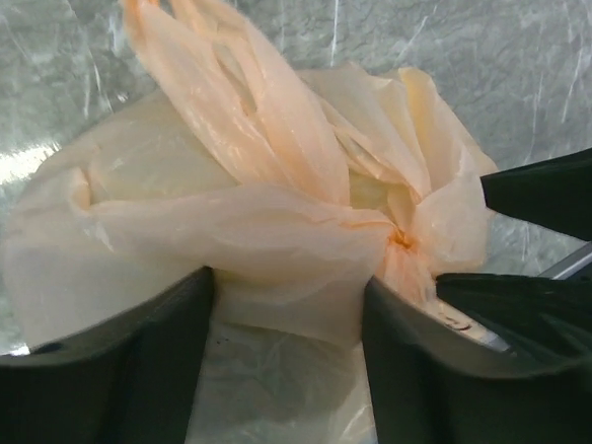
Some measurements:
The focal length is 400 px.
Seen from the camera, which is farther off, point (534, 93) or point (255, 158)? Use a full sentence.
In terms of distance to the camera, between point (534, 93) and point (255, 158) the larger belongs to point (534, 93).

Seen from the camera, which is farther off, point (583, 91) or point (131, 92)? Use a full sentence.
In terms of distance to the camera, between point (583, 91) and point (131, 92) the larger belongs to point (583, 91).

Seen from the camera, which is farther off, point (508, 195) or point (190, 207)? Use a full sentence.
In terms of distance to the camera, between point (508, 195) and point (190, 207) the larger belongs to point (508, 195).

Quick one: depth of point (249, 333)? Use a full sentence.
Point (249, 333) has a depth from the camera of 15.2 cm.

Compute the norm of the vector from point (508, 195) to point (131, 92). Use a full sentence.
Measured in 3D, the distance from point (508, 195) to point (131, 92) is 21.1 cm.

